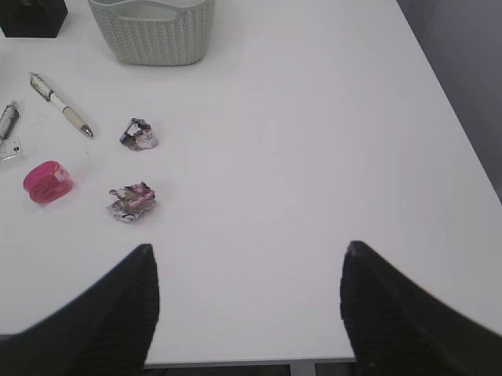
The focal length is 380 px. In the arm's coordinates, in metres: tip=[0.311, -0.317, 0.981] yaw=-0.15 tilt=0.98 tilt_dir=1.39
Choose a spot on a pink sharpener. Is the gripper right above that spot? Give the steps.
Pink sharpener: at (48, 182)
Where the gripper would land: (233, 351)
Offset right in the image ≈ -0.176 m
Offset up in the image ≈ 0.149 m
Image right, in the arm's axes = (cos(yaw), sin(yaw)) = (cos(-0.15), sin(-0.15)) = (0.989, -0.149)
Image up, in the arm's axes = (-sin(yaw), cos(yaw)) = (0.149, 0.989)
Move = offset right × image right + offset up × image up = -0.176 × (0.989, -0.149) + 0.149 × (0.149, 0.989) = (-0.152, 0.174) m
New position = tip + move = (0.311, -0.317) + (-0.152, 0.174) = (0.159, -0.143) m
Distance to move = √((-0.152)² + 0.174²) = 0.231 m
Lined up (within 0.02 m)? 0.231 ≥ 0.02, so no
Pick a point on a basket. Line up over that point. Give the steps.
Basket: at (147, 31)
Where the gripper would land: (233, 351)
Offset right in the image ≈ -0.107 m
Offset up in the image ≈ 0.355 m
Image right, in the arm's axes = (cos(yaw), sin(yaw)) = (cos(-0.15), sin(-0.15)) = (0.989, -0.149)
Image up, in the arm's axes = (-sin(yaw), cos(yaw)) = (0.149, 0.989)
Move = offset right × image right + offset up × image up = -0.107 × (0.989, -0.149) + 0.355 × (0.149, 0.989) = (-0.053, 0.367) m
New position = tip + move = (0.311, -0.317) + (-0.053, 0.367) = (0.258, 0.050) m
Distance to move = √((-0.053)² + 0.367²) = 0.371 m
Lined up to begin with (within 0.02 m)? 0.371 ≥ 0.02, so no
